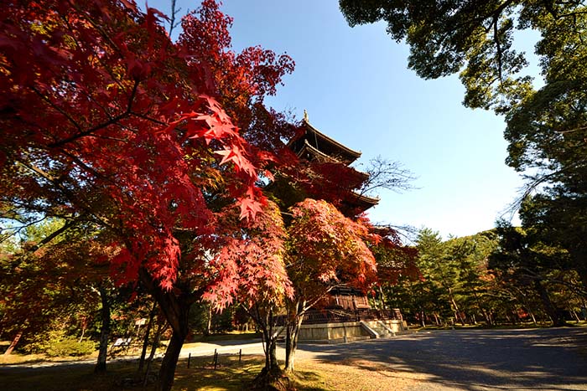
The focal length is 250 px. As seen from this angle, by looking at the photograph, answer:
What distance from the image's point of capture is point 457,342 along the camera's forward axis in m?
13.3

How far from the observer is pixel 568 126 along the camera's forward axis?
29.2 ft

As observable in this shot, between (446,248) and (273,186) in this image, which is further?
(446,248)

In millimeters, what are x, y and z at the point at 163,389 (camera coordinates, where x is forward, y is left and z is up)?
(5352, 2805, -4211)

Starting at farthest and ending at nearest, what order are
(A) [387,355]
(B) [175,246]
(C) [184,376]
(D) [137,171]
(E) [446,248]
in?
(E) [446,248] → (A) [387,355] → (C) [184,376] → (B) [175,246] → (D) [137,171]

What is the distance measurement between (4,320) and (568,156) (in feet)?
60.5

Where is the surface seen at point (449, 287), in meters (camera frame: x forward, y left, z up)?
(27.05, -17.11, -10.09)

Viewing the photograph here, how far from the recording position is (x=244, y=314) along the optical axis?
14.5 meters

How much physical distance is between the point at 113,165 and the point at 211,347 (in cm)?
2115

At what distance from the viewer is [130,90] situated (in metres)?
2.71

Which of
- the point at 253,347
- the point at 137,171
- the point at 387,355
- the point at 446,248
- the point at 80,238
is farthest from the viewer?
the point at 446,248

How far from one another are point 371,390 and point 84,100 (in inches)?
330

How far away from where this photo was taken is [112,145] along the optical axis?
326 centimetres

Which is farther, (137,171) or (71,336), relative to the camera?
(71,336)

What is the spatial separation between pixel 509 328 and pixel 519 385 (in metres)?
21.3

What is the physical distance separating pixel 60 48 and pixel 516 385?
10375 millimetres

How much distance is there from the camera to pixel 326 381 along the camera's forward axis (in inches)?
290

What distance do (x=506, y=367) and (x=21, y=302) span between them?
1517cm

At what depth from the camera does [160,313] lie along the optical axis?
29.6ft

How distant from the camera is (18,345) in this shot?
17.5 m

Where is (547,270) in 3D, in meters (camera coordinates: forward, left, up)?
(20.03, -20.55, -6.05)

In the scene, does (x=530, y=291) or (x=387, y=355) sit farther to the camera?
(x=530, y=291)

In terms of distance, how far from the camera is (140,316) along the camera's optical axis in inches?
425
